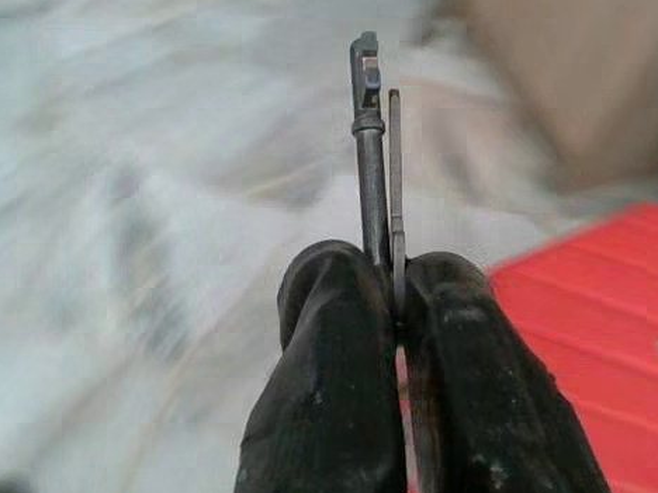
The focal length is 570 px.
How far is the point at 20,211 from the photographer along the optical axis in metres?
0.93

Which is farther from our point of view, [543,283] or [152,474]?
[152,474]

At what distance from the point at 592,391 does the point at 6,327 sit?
0.77 m

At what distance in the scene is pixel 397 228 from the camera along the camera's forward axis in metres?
0.10

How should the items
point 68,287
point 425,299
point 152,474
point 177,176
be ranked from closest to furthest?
point 425,299 < point 152,474 < point 68,287 < point 177,176

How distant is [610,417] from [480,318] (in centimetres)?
37.8

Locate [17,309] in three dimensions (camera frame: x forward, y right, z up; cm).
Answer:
(84.1, -43.8, -9.0)

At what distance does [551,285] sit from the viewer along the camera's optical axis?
0.44 metres

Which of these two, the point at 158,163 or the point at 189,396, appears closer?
the point at 189,396

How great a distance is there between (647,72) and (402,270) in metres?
0.93

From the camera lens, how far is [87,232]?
0.92m

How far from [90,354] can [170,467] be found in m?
0.20

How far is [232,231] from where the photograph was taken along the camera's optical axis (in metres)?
0.94

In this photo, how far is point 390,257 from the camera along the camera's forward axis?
0.10 metres

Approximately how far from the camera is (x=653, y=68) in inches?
33.00

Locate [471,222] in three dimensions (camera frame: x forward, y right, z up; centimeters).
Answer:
(101.5, 25.9, 4.3)

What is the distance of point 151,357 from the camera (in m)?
0.81

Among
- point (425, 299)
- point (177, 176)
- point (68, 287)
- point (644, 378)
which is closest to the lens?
point (425, 299)

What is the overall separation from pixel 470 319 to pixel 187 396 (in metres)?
0.77

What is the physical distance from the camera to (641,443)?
1.235ft

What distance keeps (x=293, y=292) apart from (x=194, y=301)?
2.626ft

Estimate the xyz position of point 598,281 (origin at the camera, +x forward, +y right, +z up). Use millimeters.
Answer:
(448, 220, -29)

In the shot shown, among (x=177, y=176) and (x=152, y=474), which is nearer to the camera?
(x=152, y=474)
